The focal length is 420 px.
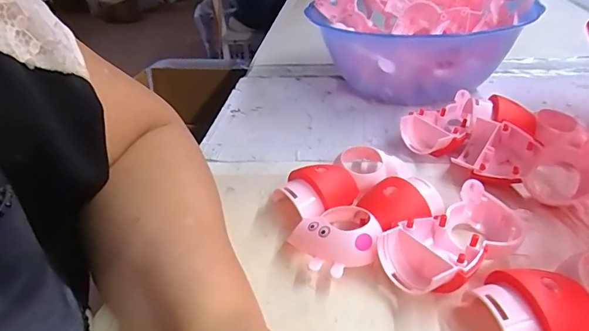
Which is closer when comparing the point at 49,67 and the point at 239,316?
the point at 239,316

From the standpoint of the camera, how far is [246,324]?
170mm

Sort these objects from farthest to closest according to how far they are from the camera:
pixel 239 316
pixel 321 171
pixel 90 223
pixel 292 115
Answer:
1. pixel 292 115
2. pixel 321 171
3. pixel 90 223
4. pixel 239 316

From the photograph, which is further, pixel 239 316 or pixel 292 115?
pixel 292 115

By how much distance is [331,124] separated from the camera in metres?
0.438

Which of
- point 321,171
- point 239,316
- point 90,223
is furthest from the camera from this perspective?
point 321,171

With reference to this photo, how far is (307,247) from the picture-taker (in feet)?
0.882

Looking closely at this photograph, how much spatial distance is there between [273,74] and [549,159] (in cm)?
35.7

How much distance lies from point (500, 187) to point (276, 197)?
169 millimetres

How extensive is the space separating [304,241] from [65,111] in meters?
0.154

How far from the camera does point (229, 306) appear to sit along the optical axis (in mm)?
178

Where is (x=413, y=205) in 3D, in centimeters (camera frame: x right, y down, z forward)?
(7.8, 2.6, 27.6)

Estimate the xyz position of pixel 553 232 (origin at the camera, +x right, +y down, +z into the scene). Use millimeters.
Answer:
(173, 45, 283)

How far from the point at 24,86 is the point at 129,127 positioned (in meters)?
0.086

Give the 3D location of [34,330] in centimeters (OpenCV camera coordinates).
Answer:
(-10.5, 6.6, 17.0)

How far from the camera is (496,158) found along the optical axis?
0.347m

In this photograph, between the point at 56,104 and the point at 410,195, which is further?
the point at 410,195

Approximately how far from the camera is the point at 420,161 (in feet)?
1.202

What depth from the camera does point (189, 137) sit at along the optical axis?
0.308 m

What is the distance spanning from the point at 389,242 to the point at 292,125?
0.720 ft

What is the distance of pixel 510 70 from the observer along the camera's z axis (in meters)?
0.532

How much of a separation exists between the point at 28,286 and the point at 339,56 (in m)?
0.374

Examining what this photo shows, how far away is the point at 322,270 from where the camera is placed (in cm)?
26.4
